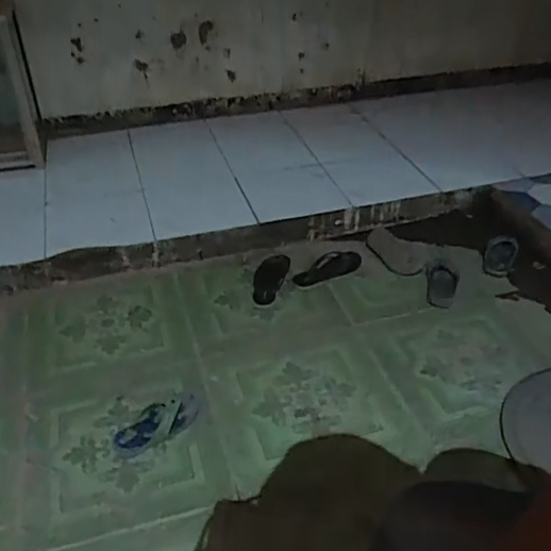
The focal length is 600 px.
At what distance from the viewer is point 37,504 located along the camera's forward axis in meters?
1.125

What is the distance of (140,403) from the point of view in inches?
51.26

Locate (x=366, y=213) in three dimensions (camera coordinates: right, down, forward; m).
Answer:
(0.263, -0.180, 1.755)

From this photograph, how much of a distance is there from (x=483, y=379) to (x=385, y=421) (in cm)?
26.3

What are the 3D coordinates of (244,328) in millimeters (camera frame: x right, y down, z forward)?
(-77, 129, 1479)

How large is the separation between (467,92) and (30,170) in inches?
59.03

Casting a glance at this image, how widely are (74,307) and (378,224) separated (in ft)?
2.915

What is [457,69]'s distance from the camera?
2.087 meters

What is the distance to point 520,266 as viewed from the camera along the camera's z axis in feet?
5.226

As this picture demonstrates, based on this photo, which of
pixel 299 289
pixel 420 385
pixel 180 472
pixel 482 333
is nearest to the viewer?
pixel 180 472

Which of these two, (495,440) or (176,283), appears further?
(176,283)

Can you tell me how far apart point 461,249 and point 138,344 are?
91.3 centimetres

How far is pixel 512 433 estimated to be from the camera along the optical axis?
1255 mm

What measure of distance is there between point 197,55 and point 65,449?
1410 mm

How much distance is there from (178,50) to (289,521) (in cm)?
159.8

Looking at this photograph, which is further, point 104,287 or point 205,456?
point 104,287

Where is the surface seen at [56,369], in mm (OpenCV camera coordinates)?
(-512, 221, 1411)

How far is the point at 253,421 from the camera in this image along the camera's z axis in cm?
125.3

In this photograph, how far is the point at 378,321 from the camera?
1.490m

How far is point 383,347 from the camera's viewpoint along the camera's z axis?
140.8cm

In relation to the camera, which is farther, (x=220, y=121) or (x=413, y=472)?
(x=220, y=121)

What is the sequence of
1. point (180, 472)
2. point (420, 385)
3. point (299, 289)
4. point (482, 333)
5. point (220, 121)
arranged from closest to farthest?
point (180, 472) < point (420, 385) < point (482, 333) < point (299, 289) < point (220, 121)

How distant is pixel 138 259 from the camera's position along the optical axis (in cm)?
164.8
